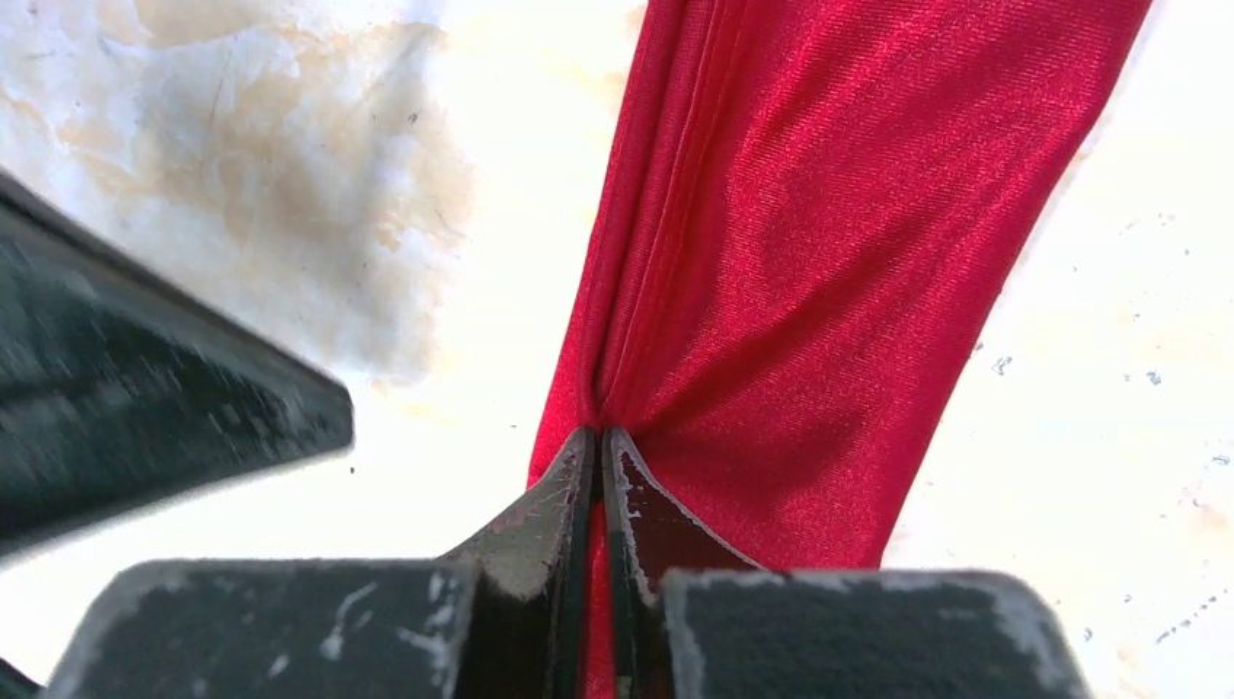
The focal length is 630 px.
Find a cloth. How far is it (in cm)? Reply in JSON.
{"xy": [846, 141], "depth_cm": 12.8}
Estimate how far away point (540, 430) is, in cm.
15.9
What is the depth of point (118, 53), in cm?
16.0
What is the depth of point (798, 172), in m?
0.131
